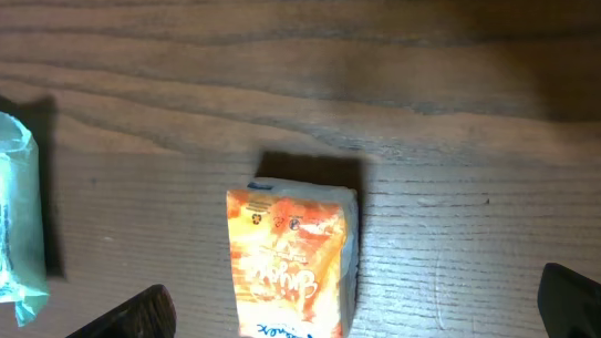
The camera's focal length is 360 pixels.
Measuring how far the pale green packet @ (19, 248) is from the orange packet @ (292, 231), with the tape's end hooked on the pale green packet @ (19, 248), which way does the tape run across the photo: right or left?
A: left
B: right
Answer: B
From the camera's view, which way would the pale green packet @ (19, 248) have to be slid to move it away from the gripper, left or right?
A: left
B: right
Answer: A
